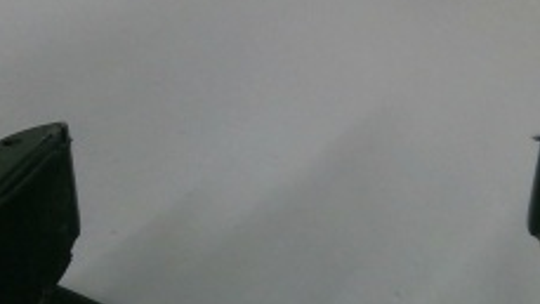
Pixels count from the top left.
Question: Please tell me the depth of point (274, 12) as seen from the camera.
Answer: around 16.6 centimeters

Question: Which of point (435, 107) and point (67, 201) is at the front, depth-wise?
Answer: point (67, 201)

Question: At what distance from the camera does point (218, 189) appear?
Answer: around 13.6 centimeters

